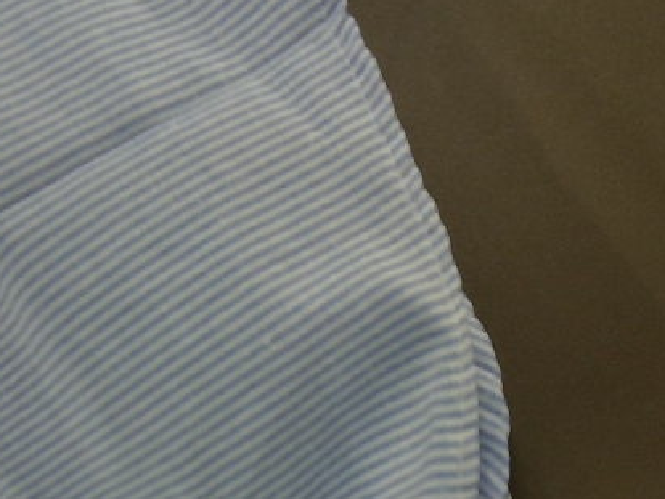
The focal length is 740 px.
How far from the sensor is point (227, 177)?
0.147m

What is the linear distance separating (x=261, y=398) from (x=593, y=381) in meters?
0.073

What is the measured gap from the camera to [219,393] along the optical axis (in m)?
0.141

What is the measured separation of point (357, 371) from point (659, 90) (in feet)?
0.292

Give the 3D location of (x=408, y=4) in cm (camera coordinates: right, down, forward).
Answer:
(1.7, -5.5, 17.1)

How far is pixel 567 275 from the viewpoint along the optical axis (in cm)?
16.2

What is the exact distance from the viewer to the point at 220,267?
142mm

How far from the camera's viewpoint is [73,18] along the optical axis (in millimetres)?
158

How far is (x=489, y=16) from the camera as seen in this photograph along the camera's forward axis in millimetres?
169

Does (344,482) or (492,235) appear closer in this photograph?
(344,482)

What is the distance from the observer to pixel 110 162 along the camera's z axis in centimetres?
14.8

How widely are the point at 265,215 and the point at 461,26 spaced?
0.064 meters

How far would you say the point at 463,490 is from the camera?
13.5cm

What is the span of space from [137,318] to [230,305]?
0.061ft

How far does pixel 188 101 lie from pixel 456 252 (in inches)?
2.60

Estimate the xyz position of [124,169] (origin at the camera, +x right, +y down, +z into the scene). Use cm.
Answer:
(-4.1, -1.6, 14.7)

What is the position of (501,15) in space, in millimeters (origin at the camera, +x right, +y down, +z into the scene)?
(37, -51, 168)

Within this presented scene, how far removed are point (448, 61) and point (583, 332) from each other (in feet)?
0.219

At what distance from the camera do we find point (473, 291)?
16.5 cm

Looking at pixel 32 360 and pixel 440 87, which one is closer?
pixel 32 360
